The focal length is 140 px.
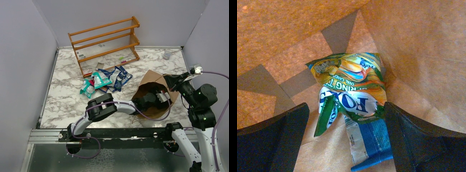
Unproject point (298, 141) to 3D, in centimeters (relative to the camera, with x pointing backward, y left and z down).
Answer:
(-12.0, 4.7, 4.7)

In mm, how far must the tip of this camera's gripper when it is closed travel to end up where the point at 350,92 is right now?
36

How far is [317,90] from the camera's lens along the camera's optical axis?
26.4 cm

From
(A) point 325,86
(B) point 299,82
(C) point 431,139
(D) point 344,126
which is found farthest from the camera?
(B) point 299,82

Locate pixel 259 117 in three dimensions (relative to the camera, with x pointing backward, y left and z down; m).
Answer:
(-0.250, 0.168, 0.053)

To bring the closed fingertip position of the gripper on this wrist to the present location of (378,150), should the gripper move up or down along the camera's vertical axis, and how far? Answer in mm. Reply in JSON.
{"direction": "down", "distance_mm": 57}

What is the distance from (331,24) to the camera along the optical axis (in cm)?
22.8

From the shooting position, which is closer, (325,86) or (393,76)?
(325,86)

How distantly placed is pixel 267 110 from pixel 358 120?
0.176m

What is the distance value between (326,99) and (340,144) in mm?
74

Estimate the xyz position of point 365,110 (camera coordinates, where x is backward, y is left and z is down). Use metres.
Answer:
(-0.180, -0.016, 0.029)

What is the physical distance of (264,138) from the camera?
0.242 ft

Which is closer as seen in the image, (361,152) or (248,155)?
(248,155)

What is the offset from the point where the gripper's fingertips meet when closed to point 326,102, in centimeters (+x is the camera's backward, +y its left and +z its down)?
(-1.9, 2.5, -0.2)

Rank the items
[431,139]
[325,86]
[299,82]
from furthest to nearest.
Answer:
[299,82] > [325,86] > [431,139]

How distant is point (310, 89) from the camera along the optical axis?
0.259 m

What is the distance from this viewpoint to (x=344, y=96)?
176 mm

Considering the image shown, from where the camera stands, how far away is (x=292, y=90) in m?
0.251

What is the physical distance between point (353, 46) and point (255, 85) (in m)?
0.178

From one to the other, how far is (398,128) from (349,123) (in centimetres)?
11.6

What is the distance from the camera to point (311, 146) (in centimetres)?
21.3

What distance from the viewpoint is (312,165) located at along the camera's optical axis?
193 mm

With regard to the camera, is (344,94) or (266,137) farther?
(344,94)

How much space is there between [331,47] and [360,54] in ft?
0.171

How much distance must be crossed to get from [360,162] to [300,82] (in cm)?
16.4

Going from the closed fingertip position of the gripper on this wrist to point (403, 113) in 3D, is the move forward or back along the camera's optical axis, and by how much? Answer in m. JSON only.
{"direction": "back", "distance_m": 0.041}

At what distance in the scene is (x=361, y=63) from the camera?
22.4 centimetres
